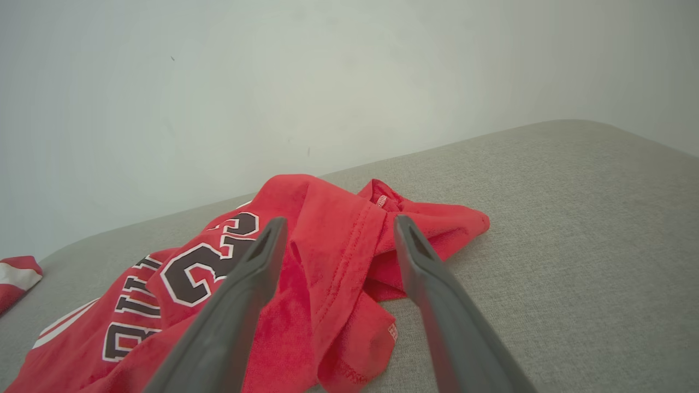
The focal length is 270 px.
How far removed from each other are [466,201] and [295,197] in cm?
16.6

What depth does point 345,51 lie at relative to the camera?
1.587ft

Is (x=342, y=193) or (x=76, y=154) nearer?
(x=342, y=193)

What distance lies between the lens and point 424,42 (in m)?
0.473

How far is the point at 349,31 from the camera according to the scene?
18.43 inches

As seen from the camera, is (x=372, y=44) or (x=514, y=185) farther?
(x=372, y=44)

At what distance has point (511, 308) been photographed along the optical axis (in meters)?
0.168

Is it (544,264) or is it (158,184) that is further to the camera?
(158,184)

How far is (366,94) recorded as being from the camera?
520mm

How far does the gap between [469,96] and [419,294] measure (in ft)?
1.790

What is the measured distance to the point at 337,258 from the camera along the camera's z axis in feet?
0.530

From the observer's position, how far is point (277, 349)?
0.168 m

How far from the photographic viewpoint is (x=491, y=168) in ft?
1.009

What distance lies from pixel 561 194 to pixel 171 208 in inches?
30.30

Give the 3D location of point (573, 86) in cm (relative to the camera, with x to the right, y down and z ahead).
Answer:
(42.7, -25.2, 49.3)

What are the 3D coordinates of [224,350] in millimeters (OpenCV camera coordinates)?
(-29, 30, 61)

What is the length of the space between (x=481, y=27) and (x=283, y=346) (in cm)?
57.5

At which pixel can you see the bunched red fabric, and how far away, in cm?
(321, 257), 16.2 cm
